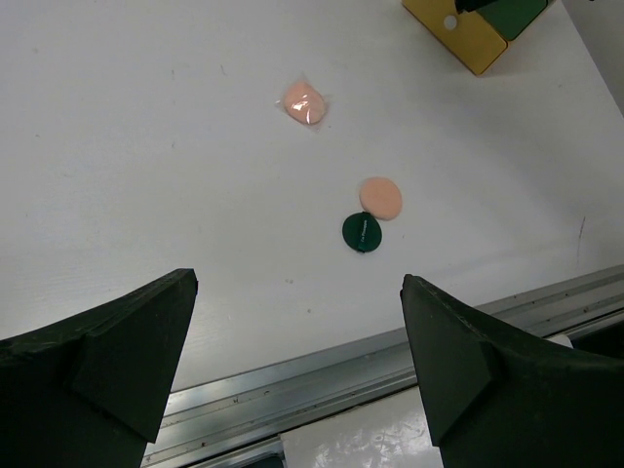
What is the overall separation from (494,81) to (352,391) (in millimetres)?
554

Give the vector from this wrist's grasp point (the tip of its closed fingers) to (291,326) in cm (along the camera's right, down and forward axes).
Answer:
(-1.7, 8.1, 27.5)

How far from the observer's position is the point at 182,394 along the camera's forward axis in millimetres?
378

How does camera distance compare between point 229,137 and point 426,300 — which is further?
point 229,137

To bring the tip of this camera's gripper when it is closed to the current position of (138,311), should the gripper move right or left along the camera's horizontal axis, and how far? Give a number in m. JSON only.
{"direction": "left", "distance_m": 0.040}

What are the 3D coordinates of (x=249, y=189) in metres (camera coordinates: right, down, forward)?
(-0.075, -0.058, 0.460)

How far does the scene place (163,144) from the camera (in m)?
0.449

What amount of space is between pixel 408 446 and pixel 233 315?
0.234 meters

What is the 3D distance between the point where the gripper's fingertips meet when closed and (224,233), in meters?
0.302

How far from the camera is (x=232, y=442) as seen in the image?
1.256 ft

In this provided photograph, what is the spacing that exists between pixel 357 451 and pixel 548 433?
0.382 metres

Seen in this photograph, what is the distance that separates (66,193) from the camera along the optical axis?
403 mm

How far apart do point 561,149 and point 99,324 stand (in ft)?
2.423

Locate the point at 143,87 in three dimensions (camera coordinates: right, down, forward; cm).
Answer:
(-20.6, -18.4, 46.5)

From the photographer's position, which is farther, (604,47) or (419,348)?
(604,47)

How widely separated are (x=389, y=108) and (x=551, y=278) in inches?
13.32

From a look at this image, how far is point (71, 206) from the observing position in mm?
400

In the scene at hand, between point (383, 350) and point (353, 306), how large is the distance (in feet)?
0.205

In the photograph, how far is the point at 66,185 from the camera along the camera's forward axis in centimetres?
40.5

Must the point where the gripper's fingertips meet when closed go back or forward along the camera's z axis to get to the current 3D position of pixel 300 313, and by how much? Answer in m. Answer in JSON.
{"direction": "forward", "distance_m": 0.282}

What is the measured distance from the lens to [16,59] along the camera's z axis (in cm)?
43.4

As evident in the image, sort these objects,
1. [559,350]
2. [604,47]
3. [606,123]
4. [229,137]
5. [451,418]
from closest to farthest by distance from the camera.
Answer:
[559,350] → [451,418] → [229,137] → [606,123] → [604,47]

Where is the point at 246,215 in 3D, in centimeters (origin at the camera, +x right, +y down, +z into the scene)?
(-7.7, -2.5, 44.9)

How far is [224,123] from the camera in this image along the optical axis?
0.479 metres

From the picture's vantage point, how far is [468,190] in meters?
0.552

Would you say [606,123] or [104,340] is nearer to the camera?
[104,340]

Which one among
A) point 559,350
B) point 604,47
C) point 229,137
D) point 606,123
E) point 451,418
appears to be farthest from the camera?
point 604,47
